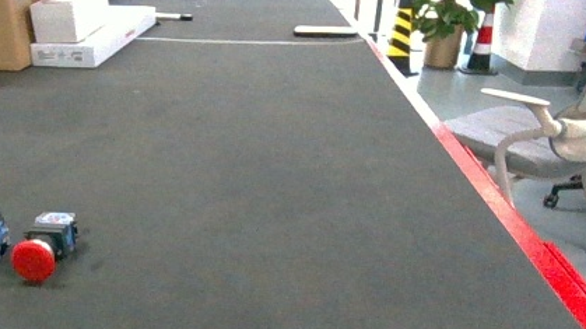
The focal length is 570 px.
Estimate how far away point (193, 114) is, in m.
0.930
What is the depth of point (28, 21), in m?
1.159
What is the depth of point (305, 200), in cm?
66.3
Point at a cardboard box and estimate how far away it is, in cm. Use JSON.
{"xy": [67, 17], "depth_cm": 114.1}
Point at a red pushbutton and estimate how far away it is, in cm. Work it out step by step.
Location: (34, 262)
Endpoints: (17, 243), (49, 275)
Size in pixels = √((49 - 17)² + (275 - 243)²) = 45 px
True size ≈ 3.8 cm
Depth = focal length · true size / size in pixels = 570 · 3.8 / 45 = 48.1 cm
